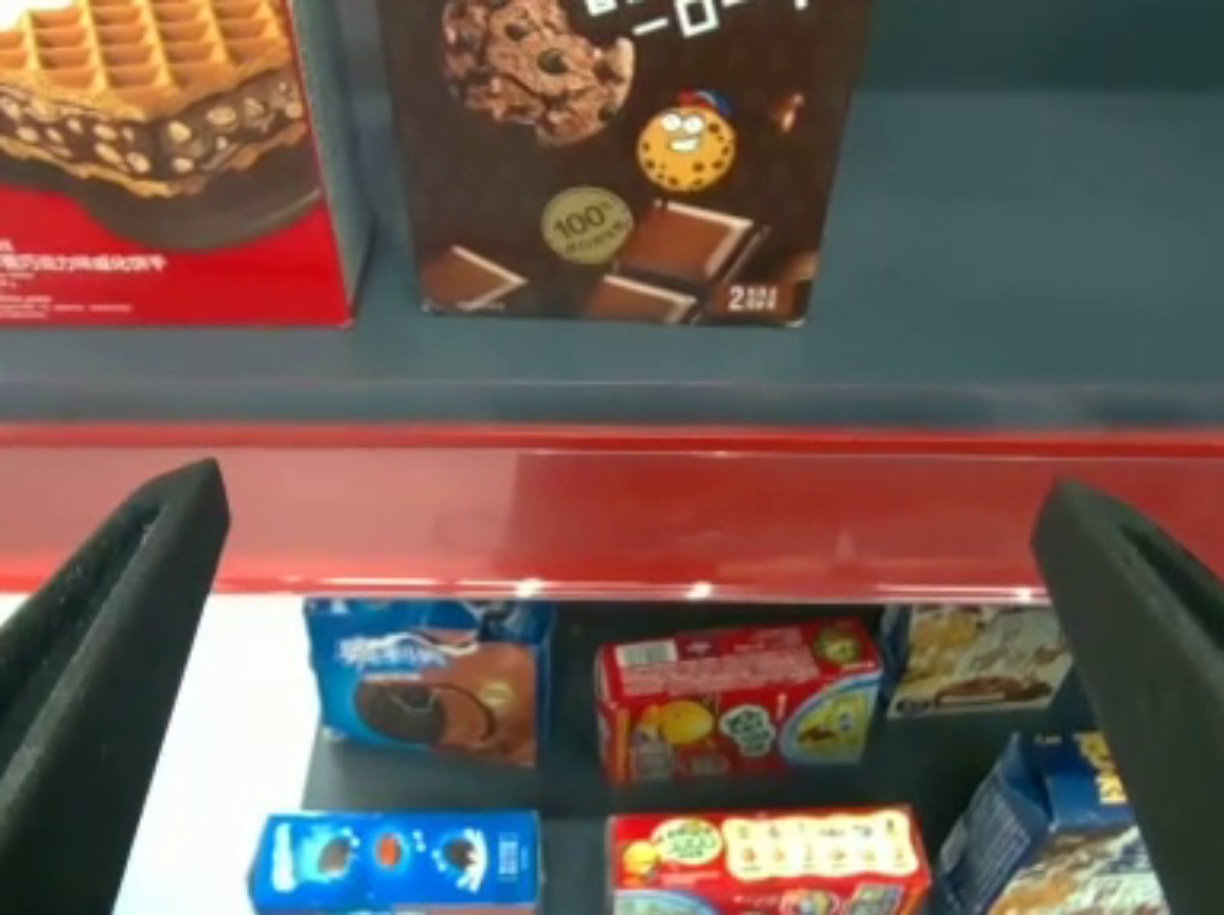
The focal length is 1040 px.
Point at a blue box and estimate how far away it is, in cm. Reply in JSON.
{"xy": [395, 887], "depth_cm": 47.0}
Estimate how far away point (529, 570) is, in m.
0.24
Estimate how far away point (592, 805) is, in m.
0.57
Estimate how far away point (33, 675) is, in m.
0.09
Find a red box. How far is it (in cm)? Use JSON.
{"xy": [739, 697], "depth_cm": 53.0}
